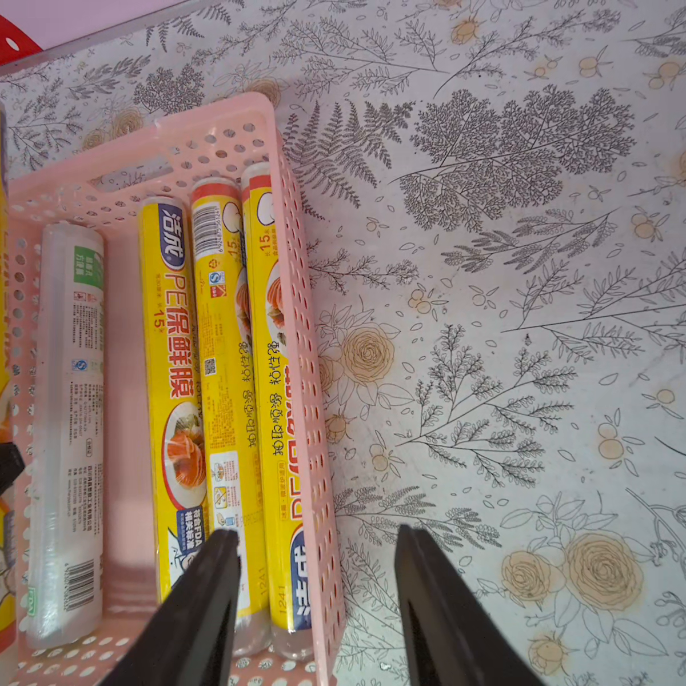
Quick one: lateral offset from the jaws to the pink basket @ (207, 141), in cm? left 7.4 centimeters
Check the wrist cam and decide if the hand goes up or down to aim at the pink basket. up
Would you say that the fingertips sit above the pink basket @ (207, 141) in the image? no
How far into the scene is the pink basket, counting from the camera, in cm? 26.3 centimeters
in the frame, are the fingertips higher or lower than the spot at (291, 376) lower
